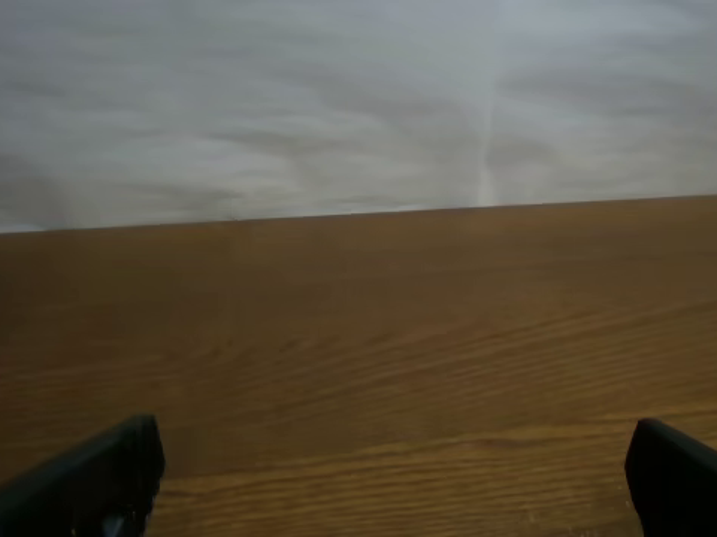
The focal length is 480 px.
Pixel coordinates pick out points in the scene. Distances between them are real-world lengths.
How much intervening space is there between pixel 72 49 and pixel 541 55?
0.523 metres

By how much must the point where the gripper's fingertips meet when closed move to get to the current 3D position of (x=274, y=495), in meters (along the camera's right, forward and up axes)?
(-0.056, 0.190, -0.098)

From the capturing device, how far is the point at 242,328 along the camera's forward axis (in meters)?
0.431

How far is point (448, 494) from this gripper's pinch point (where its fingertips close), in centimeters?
21.5

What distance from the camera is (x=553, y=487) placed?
28.3 cm

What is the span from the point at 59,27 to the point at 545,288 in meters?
0.560

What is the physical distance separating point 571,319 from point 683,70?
16.44 inches

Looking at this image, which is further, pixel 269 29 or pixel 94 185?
pixel 94 185

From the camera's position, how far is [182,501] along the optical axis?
286mm

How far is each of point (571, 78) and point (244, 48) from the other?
397mm

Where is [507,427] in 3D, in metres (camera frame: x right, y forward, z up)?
(0.102, 0.325, -0.109)

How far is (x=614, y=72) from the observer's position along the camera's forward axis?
593mm

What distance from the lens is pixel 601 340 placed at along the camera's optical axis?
15.97 inches

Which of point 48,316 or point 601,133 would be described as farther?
point 601,133

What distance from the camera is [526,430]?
32.2cm

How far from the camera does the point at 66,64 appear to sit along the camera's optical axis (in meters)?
0.524

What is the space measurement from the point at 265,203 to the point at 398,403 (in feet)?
1.196

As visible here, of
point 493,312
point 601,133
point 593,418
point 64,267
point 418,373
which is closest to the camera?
point 593,418

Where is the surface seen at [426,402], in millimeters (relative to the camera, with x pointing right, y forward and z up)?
(50, 349, -97)

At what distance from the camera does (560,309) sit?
0.448m

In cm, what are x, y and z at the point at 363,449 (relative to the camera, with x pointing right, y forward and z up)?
(0.4, 31.3, -11.8)

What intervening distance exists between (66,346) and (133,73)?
30.1 centimetres

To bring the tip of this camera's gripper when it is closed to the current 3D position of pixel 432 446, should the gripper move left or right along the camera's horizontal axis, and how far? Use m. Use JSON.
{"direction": "right", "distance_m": 0.042}

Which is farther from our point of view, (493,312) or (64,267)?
(64,267)

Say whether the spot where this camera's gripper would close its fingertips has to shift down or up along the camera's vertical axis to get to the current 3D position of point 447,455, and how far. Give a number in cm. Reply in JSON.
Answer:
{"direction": "down", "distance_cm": 8.5}

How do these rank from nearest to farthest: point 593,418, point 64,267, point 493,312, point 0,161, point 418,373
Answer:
1. point 593,418
2. point 418,373
3. point 493,312
4. point 64,267
5. point 0,161

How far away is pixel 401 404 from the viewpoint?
0.347 meters
